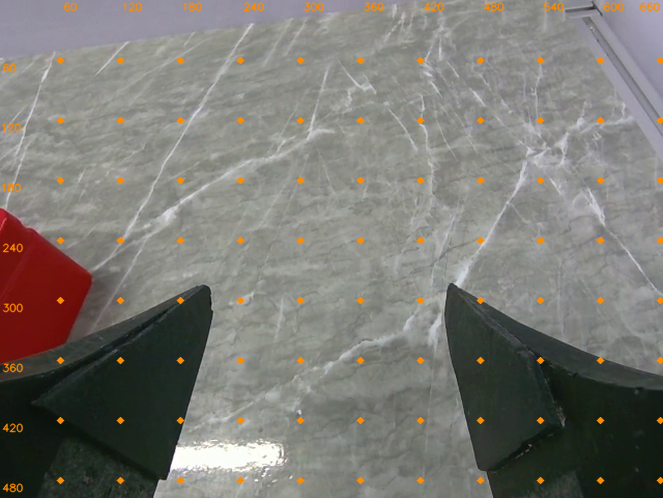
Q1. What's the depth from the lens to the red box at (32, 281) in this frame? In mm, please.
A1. I'd estimate 241 millimetres.

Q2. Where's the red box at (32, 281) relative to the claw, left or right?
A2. Confirmed: left.

